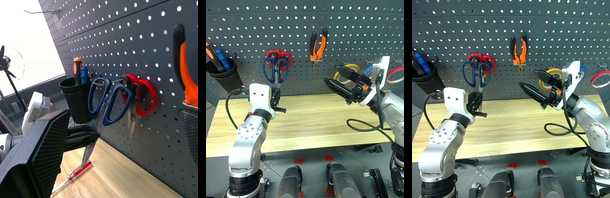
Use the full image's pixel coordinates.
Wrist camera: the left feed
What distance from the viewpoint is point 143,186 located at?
0.398 m

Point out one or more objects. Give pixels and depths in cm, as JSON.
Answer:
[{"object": "small red-handled screwdriver", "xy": [75, 175], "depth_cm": 49.8}]

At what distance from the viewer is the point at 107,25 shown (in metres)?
0.311

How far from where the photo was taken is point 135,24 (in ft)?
0.827

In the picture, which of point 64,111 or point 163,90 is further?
point 163,90

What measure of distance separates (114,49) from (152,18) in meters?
0.110

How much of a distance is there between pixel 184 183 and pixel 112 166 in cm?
22.0

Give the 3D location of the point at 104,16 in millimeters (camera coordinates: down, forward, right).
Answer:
(-157, 309, 12)

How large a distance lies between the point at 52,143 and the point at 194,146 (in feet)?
0.245

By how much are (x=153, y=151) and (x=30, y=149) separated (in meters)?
0.354

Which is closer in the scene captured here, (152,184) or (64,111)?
(64,111)

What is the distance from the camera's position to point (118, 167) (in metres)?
0.480

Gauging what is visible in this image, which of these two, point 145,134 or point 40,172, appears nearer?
point 40,172

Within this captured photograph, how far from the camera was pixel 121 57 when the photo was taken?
12.49 inches

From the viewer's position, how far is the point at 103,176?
46.7 centimetres

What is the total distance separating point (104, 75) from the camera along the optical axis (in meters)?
0.404

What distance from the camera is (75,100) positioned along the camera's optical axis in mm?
413

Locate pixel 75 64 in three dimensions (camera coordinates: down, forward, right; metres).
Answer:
(-0.090, 0.426, -0.060)
